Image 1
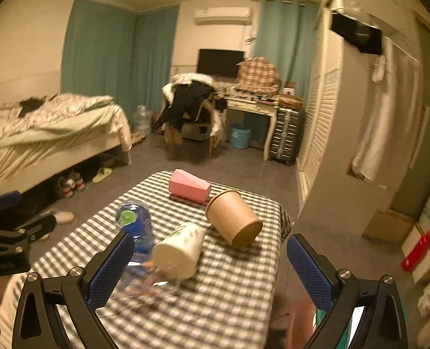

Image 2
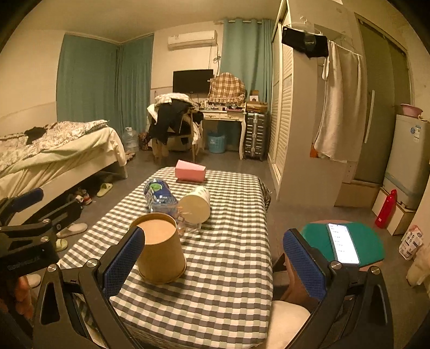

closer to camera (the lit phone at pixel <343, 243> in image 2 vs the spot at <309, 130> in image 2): The lit phone at pixel <343, 243> in image 2.
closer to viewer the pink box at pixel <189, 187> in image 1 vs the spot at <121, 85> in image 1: The pink box at pixel <189, 187> in image 1.
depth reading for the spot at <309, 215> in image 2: 119.7 centimeters.
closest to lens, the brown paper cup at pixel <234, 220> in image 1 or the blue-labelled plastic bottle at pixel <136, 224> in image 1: The blue-labelled plastic bottle.
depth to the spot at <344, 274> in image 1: 6.0 centimeters.
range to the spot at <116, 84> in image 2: 279.7 centimeters.
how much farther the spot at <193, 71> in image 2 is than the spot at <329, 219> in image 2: 132.7 centimeters.
